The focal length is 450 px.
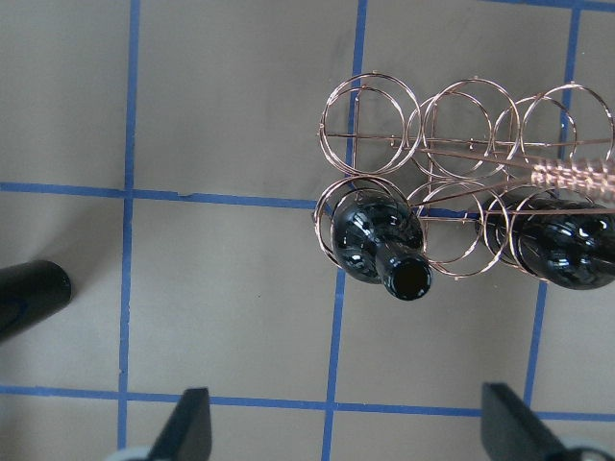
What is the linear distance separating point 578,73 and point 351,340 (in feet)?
1.27

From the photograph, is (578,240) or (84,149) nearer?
(578,240)

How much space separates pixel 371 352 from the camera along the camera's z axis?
51.9 centimetres

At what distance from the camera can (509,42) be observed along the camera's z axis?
478 mm

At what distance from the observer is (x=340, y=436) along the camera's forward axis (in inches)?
20.85

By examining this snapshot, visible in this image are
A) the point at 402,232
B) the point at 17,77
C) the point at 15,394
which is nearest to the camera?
the point at 402,232

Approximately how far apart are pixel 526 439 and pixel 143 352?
0.47 metres

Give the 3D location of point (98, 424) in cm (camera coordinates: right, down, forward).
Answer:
(-24.5, 22.4, 51.8)

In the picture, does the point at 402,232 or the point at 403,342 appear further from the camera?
the point at 403,342

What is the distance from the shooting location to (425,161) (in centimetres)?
48.8

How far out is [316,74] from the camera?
0.48m

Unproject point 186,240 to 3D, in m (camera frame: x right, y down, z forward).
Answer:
(-0.136, 0.009, 0.497)

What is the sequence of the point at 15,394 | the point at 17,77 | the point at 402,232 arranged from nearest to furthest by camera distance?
the point at 402,232 < the point at 17,77 < the point at 15,394

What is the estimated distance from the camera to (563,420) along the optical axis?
536 millimetres

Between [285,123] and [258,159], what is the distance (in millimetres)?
49

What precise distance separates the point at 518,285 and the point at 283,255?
0.892 ft

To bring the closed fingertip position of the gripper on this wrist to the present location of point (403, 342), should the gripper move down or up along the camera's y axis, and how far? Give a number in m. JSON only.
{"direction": "down", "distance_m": 0.070}

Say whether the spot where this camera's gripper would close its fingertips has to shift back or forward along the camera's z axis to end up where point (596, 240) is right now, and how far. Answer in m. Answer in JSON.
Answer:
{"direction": "forward", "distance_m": 0.151}

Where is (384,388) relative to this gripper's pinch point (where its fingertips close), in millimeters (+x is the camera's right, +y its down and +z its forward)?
(77, 126, 364)

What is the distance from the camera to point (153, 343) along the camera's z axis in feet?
1.67

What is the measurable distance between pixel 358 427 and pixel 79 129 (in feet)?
1.52

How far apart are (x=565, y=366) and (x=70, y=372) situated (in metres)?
0.58

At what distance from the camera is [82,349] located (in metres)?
0.51

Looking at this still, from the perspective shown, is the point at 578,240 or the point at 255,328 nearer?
the point at 578,240

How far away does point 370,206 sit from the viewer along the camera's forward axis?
33.0 cm

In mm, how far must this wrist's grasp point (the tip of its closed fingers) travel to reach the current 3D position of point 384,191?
227

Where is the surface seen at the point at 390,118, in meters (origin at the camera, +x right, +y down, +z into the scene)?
(0.089, -0.123, 0.484)
